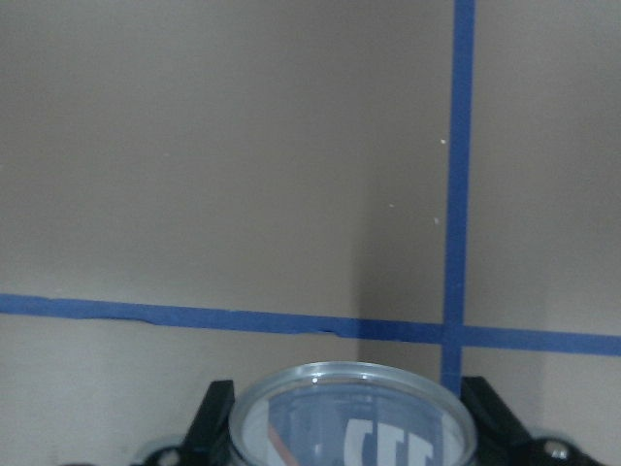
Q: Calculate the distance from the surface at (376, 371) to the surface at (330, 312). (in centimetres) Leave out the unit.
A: 5.6
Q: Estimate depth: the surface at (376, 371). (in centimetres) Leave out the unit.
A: 16.8
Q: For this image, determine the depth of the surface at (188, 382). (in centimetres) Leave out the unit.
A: 22.1
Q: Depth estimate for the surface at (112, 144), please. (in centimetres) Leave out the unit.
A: 22.2
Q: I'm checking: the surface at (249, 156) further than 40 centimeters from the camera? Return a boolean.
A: False
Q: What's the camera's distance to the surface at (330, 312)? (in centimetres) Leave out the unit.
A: 22.0
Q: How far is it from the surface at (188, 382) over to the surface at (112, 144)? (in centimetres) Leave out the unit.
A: 12.3
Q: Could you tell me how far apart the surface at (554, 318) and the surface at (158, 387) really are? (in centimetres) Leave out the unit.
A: 19.6
